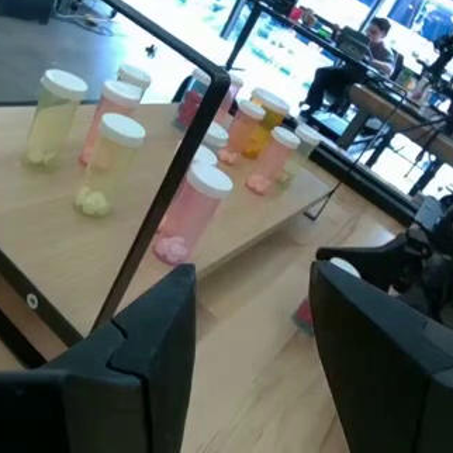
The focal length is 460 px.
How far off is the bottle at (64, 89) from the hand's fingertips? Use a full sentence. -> The separation between the fingertips and the bottle at (64, 89) measures 21.9 centimeters.
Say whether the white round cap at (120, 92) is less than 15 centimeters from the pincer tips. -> Nope.
